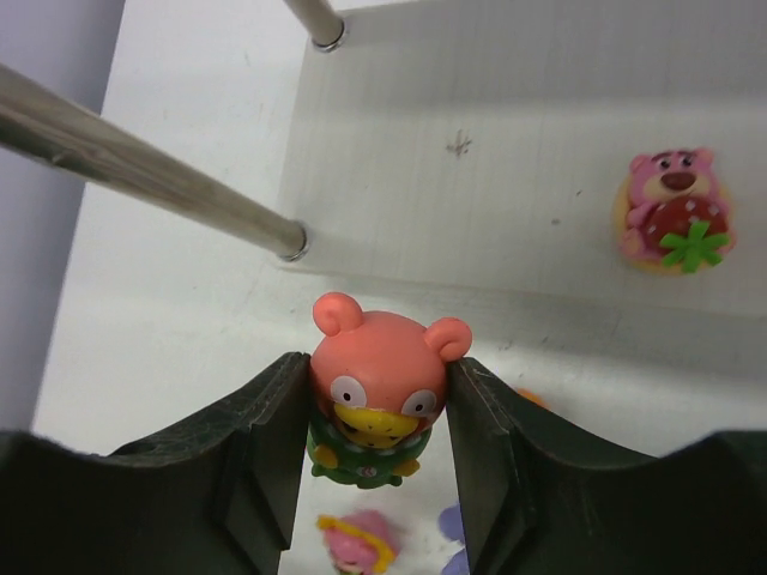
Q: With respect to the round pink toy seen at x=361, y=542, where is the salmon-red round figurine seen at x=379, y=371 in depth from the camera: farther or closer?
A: Closer
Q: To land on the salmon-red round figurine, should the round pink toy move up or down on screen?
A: Up
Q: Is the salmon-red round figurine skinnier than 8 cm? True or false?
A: True
